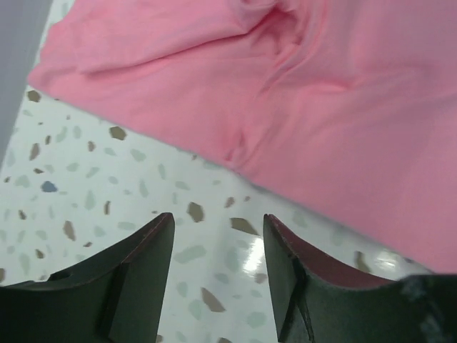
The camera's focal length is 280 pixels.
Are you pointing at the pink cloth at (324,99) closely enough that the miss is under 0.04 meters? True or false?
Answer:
False.
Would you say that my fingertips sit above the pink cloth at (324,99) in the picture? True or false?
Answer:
False.
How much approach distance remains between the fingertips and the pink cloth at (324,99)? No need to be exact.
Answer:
The axial distance from the jaws to the pink cloth at (324,99) is 11 centimeters.
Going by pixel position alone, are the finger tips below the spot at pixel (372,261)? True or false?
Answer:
False.
